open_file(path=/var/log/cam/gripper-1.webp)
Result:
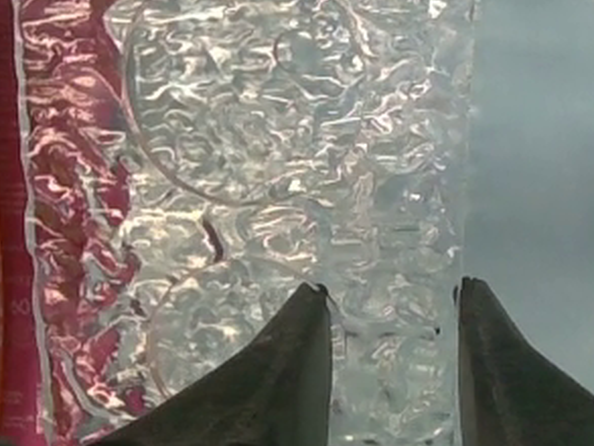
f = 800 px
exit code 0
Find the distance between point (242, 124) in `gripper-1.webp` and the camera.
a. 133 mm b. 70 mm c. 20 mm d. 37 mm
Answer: a
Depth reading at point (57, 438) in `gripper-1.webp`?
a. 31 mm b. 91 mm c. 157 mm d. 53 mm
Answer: c
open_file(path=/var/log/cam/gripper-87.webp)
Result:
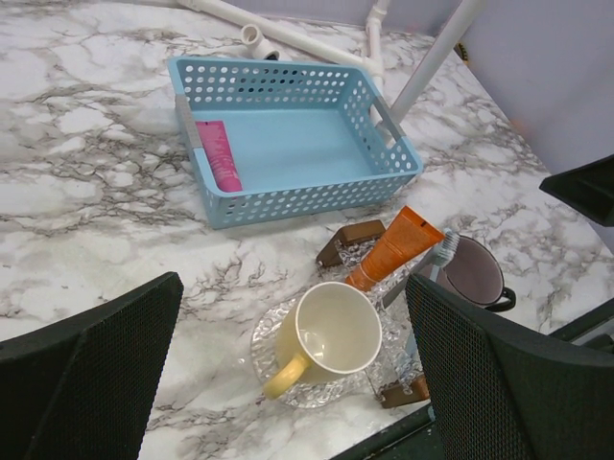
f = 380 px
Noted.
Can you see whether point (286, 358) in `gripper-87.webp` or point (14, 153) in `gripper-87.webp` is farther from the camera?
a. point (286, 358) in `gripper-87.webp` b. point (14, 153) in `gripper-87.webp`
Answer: b
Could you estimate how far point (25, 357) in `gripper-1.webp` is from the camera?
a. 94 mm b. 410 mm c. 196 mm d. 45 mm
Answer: c
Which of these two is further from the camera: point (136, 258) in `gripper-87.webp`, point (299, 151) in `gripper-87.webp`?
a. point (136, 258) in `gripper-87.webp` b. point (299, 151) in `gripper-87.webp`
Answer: b
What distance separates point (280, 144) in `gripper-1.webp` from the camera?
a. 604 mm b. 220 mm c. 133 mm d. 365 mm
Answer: c
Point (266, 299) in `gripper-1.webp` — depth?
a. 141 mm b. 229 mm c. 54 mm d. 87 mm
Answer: a
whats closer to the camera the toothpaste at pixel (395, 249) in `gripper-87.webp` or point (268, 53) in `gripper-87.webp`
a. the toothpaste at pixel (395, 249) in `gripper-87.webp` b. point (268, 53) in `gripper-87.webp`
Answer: a
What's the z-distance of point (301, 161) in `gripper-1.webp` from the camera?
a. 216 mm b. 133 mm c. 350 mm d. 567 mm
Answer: b
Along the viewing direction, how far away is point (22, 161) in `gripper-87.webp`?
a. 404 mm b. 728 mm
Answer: a
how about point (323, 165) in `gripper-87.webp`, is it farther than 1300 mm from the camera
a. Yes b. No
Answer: b
